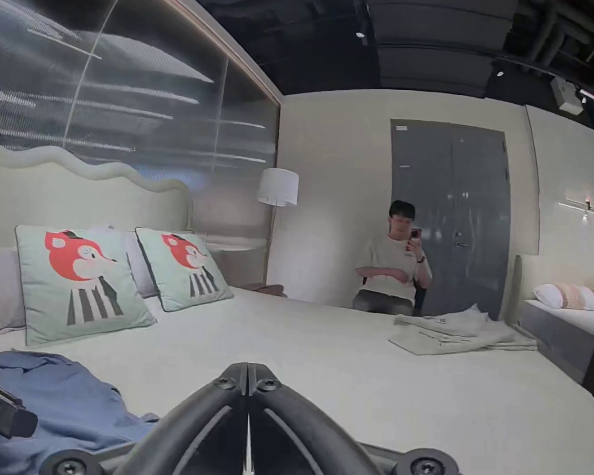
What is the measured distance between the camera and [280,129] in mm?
3073

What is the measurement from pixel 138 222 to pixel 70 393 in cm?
109.4

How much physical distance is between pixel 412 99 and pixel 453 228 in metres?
1.532

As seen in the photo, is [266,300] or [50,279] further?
[266,300]

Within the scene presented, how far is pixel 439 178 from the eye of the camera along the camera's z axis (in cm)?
250.7

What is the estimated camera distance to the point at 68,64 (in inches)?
27.39

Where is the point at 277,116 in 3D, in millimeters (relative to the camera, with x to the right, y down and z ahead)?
(-203, -1556, 3059)

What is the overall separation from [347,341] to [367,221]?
6.818ft

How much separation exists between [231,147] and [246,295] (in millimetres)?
1469

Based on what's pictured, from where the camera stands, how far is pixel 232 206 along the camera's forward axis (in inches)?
88.01

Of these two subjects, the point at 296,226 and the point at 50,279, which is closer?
the point at 50,279

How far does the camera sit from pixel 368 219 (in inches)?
106.51

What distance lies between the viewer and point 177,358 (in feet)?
1.702

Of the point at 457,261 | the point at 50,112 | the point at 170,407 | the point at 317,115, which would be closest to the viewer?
the point at 170,407

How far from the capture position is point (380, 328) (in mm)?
940

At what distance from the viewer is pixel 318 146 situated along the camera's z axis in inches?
114.80

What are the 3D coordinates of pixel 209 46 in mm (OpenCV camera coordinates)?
(-662, -1657, 1715)

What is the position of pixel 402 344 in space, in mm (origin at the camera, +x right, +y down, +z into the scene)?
(360, 342, 762)

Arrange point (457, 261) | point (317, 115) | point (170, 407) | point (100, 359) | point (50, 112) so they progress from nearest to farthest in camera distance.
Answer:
point (170, 407) < point (100, 359) < point (50, 112) < point (457, 261) < point (317, 115)

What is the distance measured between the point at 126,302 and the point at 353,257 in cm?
238.2

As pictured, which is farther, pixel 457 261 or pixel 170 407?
pixel 457 261

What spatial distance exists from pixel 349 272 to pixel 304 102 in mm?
2150

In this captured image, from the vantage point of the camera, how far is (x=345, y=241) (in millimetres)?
2753
